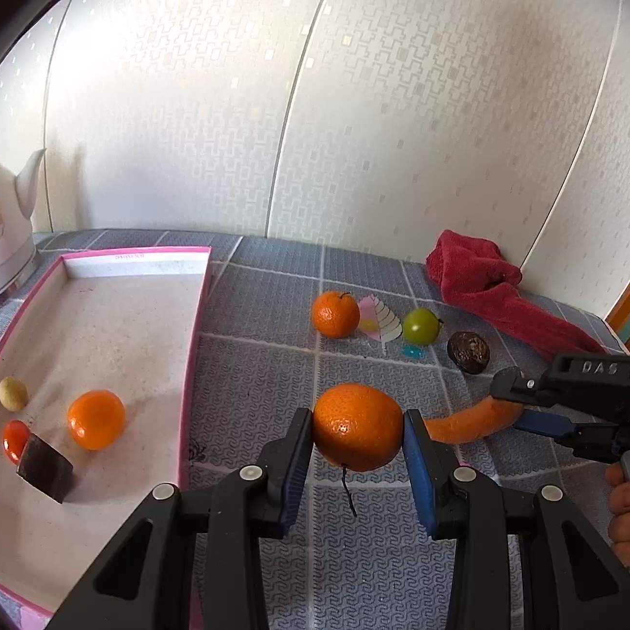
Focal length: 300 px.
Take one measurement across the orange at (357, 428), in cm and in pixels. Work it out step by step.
Actual size ~ 3.5 cm
Endpoints: (356, 471), (359, 384)
Apparent size = sqrt((359 - 356)**2 + (471 - 384)**2) = 87 px
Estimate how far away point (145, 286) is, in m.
0.228
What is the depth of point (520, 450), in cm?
20.6
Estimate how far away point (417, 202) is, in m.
0.348
